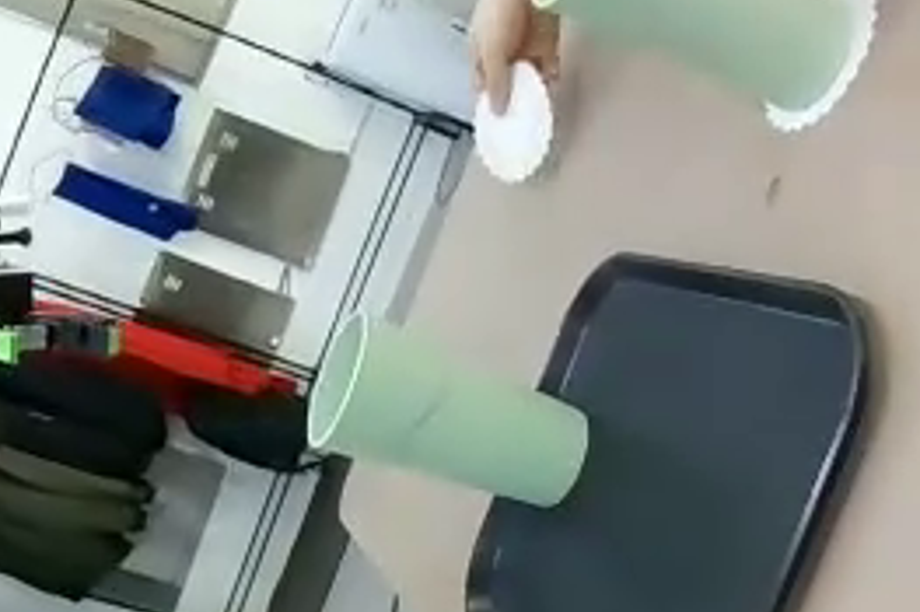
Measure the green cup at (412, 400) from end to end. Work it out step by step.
Physical size ≈ 16.8 cm
Opposite edges: (319, 377), (584, 444)
Size in the image = sqrt((584 - 319)^2 + (444 - 377)^2) = 273 px
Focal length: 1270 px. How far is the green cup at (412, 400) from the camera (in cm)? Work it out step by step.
Distance from the camera = focal length * physical size / size in the image = 1270 * 16.8 / 273 = 78.2 cm
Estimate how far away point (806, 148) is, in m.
0.646
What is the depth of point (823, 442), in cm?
55.7
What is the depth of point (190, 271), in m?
4.307
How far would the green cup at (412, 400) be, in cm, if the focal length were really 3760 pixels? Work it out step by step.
Distance from the camera = focal length * physical size / size in the image = 3760 * 16.8 / 273 = 231.4 cm
